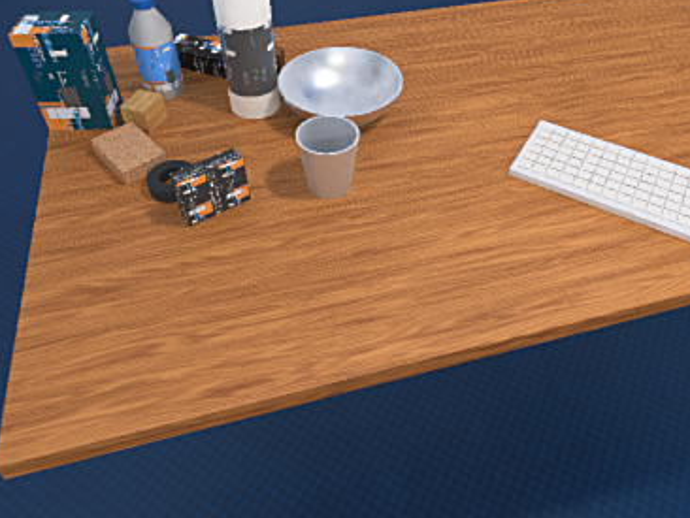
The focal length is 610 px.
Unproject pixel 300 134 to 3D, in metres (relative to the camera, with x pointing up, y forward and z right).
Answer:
(0.160, 0.765, -0.056)

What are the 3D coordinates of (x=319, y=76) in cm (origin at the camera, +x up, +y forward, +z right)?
(29.4, 95.2, -4.1)

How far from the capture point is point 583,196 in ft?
2.56

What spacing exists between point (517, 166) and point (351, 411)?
81.3 centimetres

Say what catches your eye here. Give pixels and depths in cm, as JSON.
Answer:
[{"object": "block", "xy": [144, 110], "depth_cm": 87.0}, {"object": "box", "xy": [129, 151], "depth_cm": 83.5}, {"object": "cup", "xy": [328, 166], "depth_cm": 74.6}, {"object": "bottle", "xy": [155, 48], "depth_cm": 88.3}]

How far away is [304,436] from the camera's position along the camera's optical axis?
1.41 m

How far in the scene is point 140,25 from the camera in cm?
86.2

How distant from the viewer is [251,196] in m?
0.81

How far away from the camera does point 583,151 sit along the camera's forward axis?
2.728 feet

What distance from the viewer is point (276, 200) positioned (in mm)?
801

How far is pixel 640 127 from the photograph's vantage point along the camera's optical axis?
0.89 m

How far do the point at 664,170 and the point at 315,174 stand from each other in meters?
0.48

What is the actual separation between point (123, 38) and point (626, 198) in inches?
92.94

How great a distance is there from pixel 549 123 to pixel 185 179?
0.53m

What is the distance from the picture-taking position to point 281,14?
2.67 m
